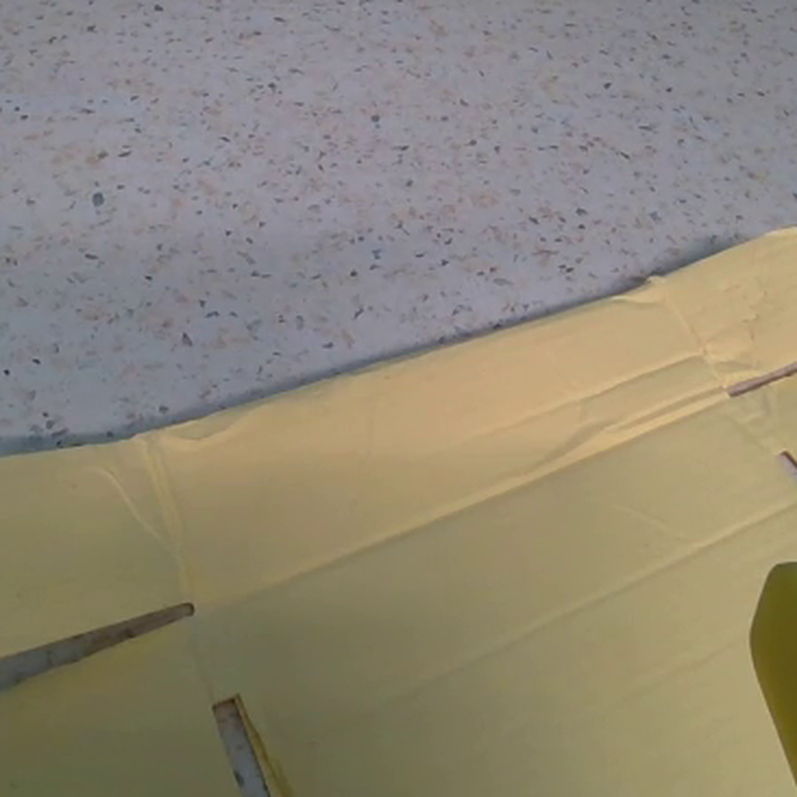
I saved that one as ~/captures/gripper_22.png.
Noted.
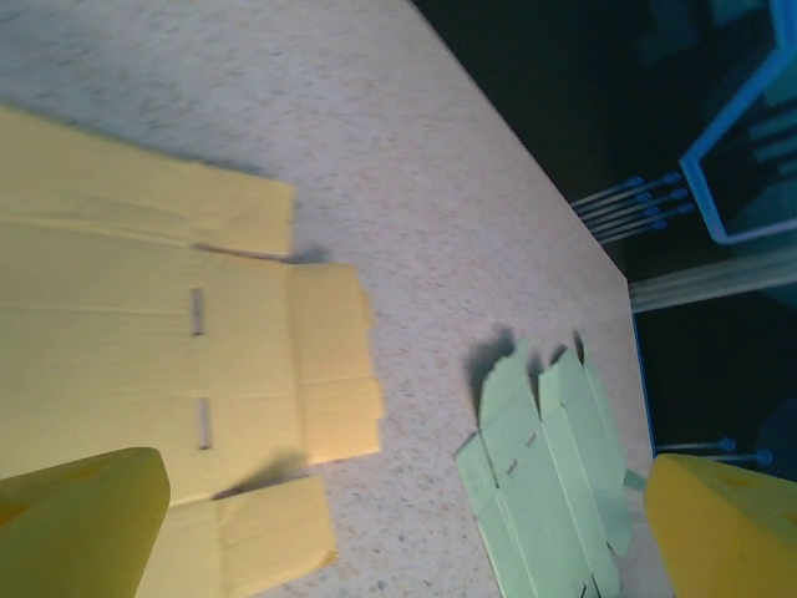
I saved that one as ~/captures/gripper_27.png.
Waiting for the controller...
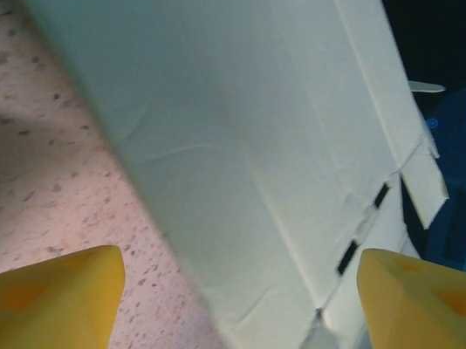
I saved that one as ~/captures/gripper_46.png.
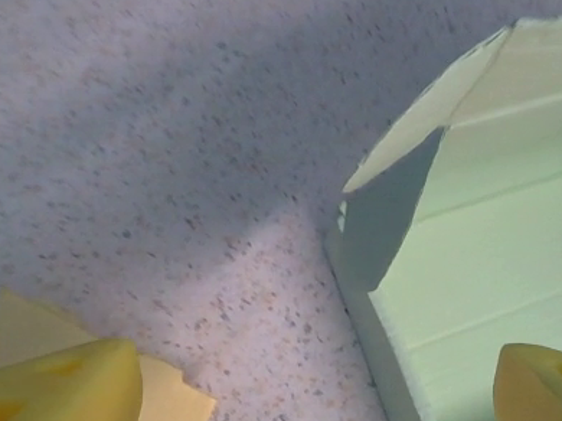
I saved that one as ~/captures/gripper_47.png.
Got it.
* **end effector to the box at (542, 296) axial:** 14 cm.
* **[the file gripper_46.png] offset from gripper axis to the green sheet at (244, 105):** Right: 0 cm, then up: 3 cm.
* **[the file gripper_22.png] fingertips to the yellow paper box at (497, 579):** 10 cm.
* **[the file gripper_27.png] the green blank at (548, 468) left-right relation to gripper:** Right.
